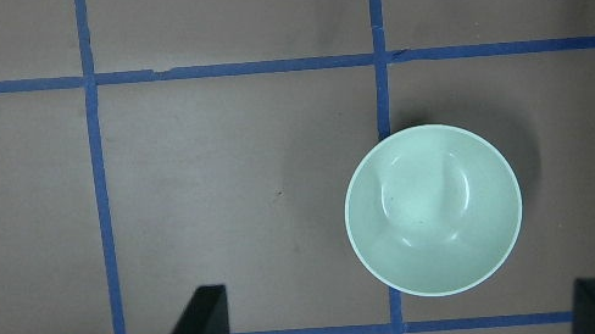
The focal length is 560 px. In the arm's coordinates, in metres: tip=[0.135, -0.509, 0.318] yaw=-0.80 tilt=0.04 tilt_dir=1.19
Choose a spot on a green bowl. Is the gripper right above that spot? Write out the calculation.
Green bowl: pixel (432, 206)
Spot straight below the gripper: (378, 147)
Gap right in the image ≈ 0.046 m
Gap up in the image ≈ -0.059 m
Image right, in the arm's axes = (cos(yaw), sin(yaw)) = (cos(-0.80), sin(-0.80)) = (0.697, -0.717)
Image up, in the arm's axes = (-sin(yaw), cos(yaw)) = (0.717, 0.697)
Move = gap right × image right + gap up × image up = 0.046 × (0.697, -0.717) + (-0.059) × (0.717, 0.697) = (-0.010, -0.074) m
Goal = tip + move = (0.135, -0.509) + (-0.010, -0.074) = (0.125, -0.583) m
Distance to move = √((-0.010)² + (-0.074)²) = 0.075 m
Lined up (within 0.02 m)? 0.075 ≥ 0.02, so no
